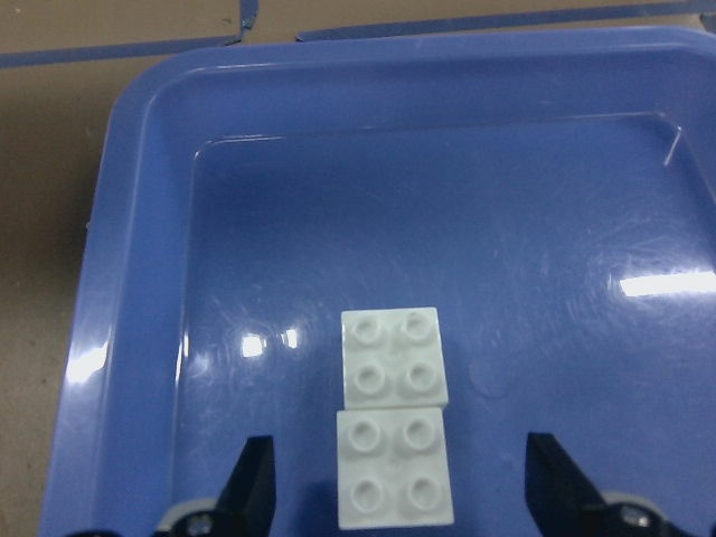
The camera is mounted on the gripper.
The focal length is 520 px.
Q1. Is the gripper's aim off the blue tray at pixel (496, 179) by no more than 2 inches?
[A] Yes
[B] No
A1. [B]

Q2. Would the blue tray remain out ahead of the end effector after it moves 5 inches forward?
[A] No
[B] Yes
A2. [A]

